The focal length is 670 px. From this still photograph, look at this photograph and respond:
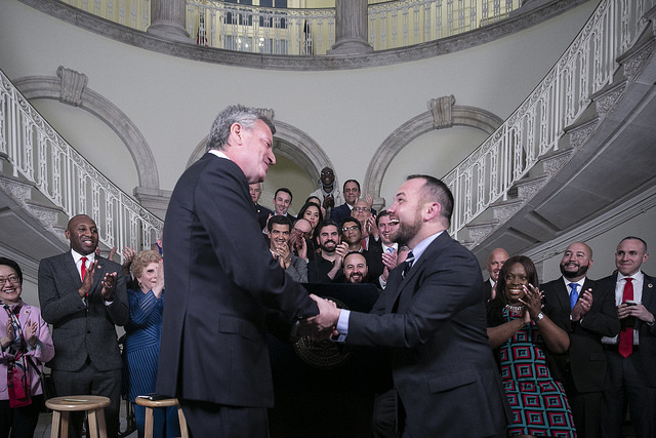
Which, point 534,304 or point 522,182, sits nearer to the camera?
point 534,304

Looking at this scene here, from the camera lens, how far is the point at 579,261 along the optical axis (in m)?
4.82

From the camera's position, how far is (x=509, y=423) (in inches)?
95.1

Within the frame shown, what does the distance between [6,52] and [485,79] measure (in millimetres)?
7437

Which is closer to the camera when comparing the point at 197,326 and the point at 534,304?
the point at 197,326

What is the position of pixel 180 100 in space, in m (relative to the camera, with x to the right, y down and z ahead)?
(-2.46, -1.99, 11.16)

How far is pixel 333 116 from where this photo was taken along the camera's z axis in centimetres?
1169

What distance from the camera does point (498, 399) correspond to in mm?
2367

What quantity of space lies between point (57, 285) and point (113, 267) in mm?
392

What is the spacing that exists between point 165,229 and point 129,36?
940 centimetres

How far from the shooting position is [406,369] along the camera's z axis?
7.89 feet

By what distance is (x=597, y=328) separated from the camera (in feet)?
14.6

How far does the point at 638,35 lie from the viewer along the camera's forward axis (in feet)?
19.8

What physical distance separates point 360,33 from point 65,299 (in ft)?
29.1

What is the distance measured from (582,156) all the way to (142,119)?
23.5 ft

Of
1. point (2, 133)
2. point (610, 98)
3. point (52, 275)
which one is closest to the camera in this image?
point (52, 275)

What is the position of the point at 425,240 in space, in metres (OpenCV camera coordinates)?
(0.38, 0.08, 2.58)

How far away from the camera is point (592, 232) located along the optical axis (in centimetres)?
767

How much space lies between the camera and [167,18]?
36.9 feet

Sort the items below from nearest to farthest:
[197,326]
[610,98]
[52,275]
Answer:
[197,326] < [52,275] < [610,98]

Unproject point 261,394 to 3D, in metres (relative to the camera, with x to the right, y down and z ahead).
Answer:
(-0.22, 0.58, 2.21)

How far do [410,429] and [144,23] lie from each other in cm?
1107

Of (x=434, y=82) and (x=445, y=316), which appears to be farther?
(x=434, y=82)
